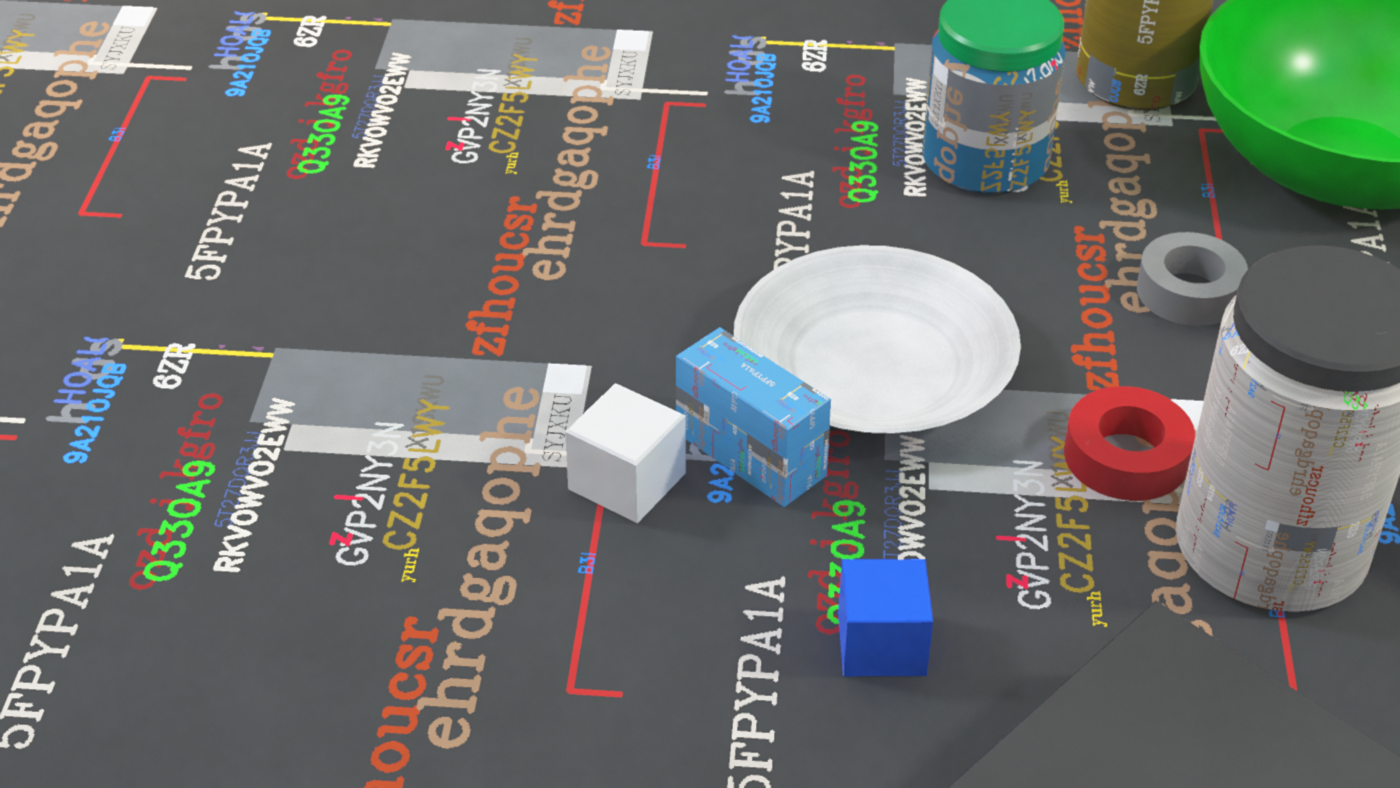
### depth from camera for the cube at 626,452
Answer in a sentence.
Its depth is about 37.6 inches.

### Compute the depth of the box at 753,416 in camera coordinates. Tell me briefly.
Estimated at 38.0 inches.

### How far is the surface at 1375,201 located from the cube at 626,452? Answer in a sentence.
It comes to 17.6 inches.

